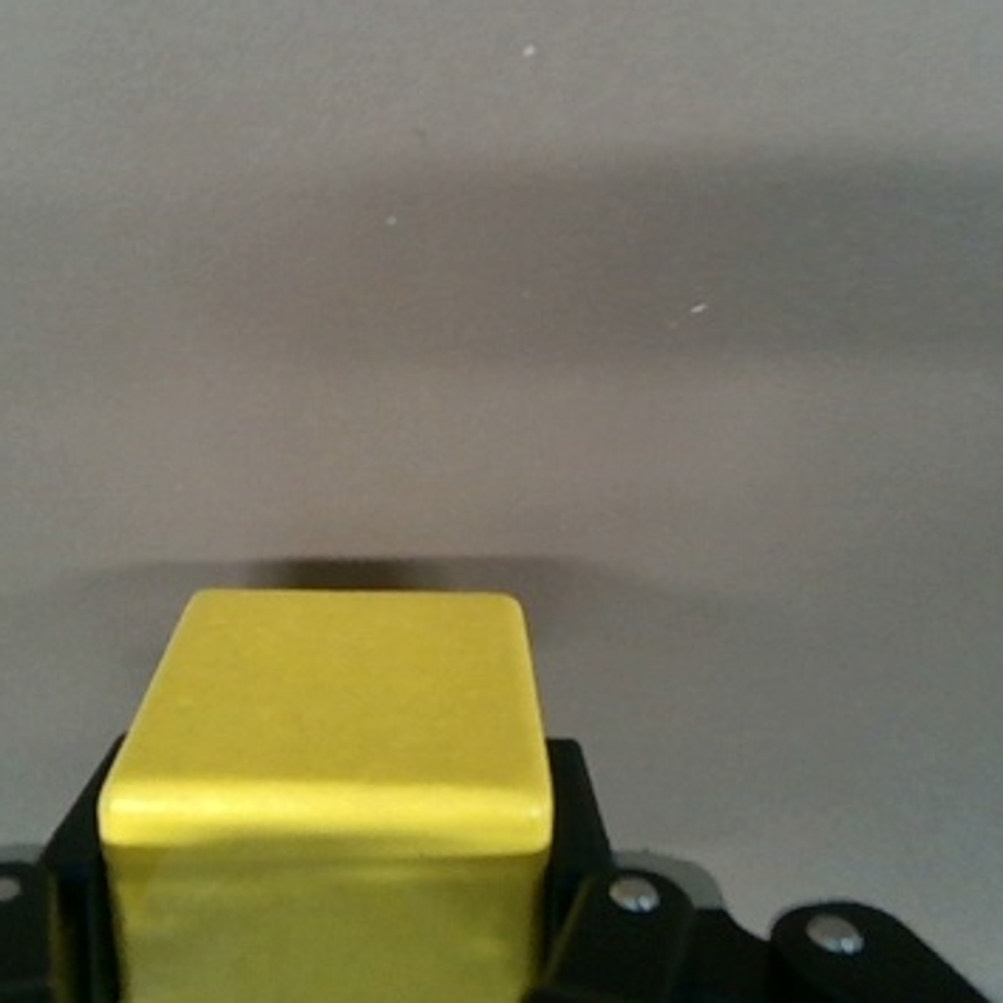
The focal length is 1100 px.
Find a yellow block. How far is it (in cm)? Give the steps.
Location: (327, 800)
Edge pixels: (103, 832), (548, 832)
Apparent size = 548 - 103 = 445 px
True size ≈ 5.1 cm
Depth = focal length · true size / apparent size = 1100 · 5.1 / 445 = 12.6 cm
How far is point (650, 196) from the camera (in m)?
0.161
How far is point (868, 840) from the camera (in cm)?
20.1
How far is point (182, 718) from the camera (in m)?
0.139
